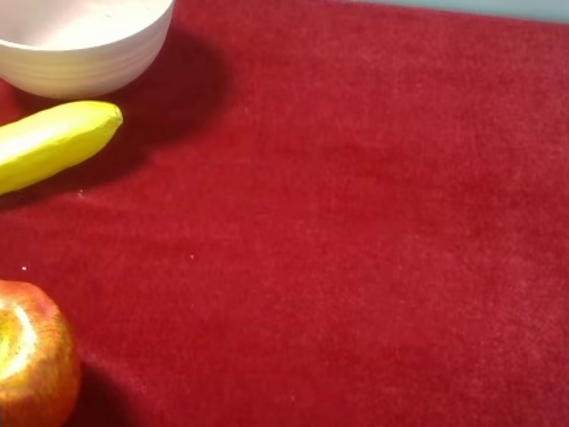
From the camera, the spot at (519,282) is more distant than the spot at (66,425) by 7.9 cm.
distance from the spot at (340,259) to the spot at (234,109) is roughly 14.9 cm
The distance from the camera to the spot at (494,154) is 55.8 cm.
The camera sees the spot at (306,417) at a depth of 41.9 cm.
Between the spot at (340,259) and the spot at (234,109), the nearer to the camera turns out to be the spot at (340,259).
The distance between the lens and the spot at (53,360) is 36.5 cm.
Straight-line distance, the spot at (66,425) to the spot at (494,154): 32.9 cm.
